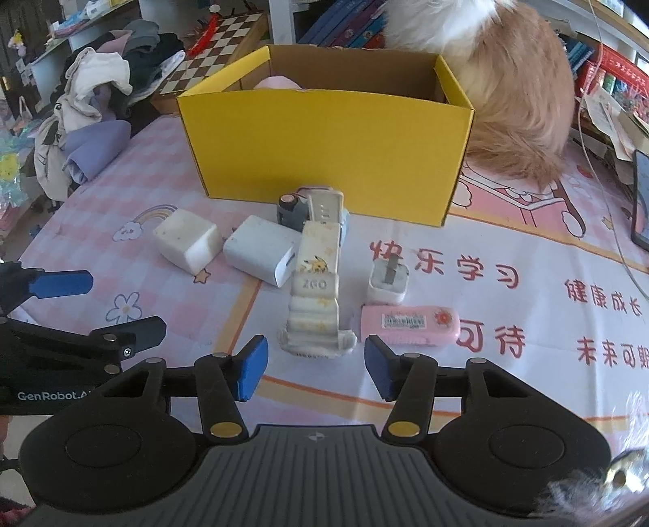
**Question:** Say which is more distant from the camera: pixel 214,189 or the small white plug seen at 387,282.
**Answer:** pixel 214,189

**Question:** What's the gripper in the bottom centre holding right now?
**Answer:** Nothing, its jaws are open and empty.

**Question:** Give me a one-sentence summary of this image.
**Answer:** Black robot grippers with blue tips face a table with a patterned cloth, holding white charger-like blocks, a pink oblong item and an open yellow box, with a furry orange-and-white animal behind.

**Question:** the depth at the cream charger seen at 188,241?
**Answer:** approx. 224 mm

**Question:** Between the pink case seen at 410,324 and the fluffy orange cat seen at 507,73, which is further from where the shot was taken?
**Answer:** the fluffy orange cat

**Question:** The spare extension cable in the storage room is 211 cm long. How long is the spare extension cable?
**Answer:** The spare extension cable is 211 cm long.

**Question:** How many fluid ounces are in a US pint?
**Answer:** 16 US fluid ounces

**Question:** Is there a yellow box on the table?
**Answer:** Yes, there's an open yellow box towards the back of the table.

**Question:** what is distance of the white charger seen at 260,256 to the camera
**Answer:** approx. 214 mm

